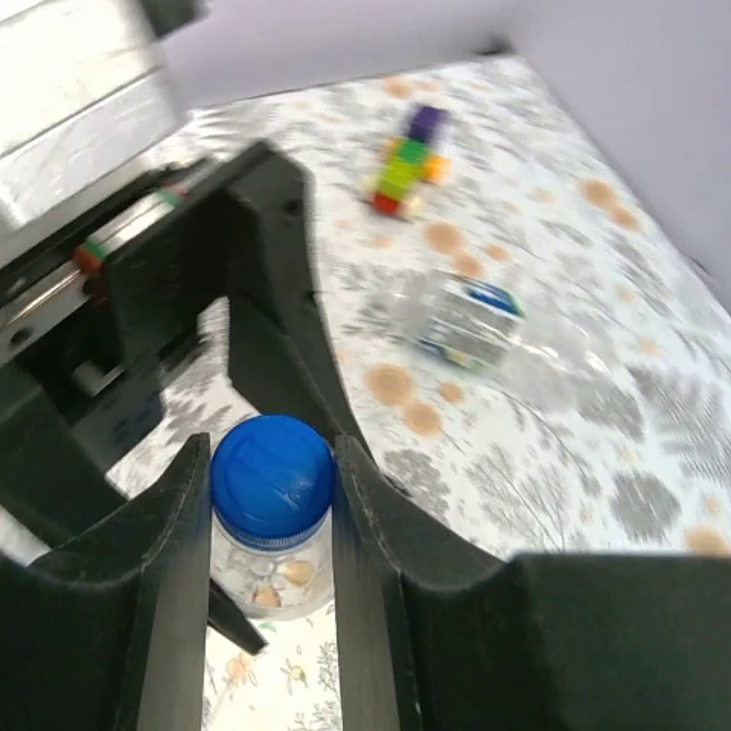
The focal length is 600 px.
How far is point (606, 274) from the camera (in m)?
0.60
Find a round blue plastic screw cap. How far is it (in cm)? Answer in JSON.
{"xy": [273, 468], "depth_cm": 13.6}
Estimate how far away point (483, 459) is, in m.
0.50
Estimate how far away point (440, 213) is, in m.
0.62
